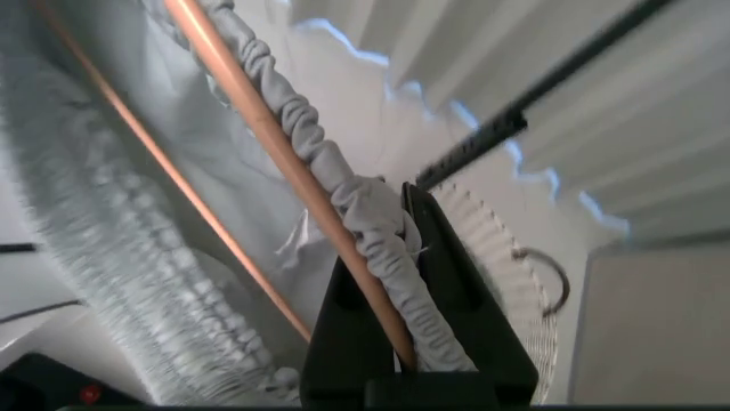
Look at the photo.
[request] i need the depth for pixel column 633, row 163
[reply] 1.159 m, roughly.
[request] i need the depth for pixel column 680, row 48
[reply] 0.864 m, roughly.
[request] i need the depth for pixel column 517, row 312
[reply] 0.848 m, roughly.
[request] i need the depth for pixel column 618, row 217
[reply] 1.471 m, roughly.
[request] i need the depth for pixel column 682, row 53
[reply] 0.866 m, roughly.
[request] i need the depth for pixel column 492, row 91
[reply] 1.250 m, roughly.
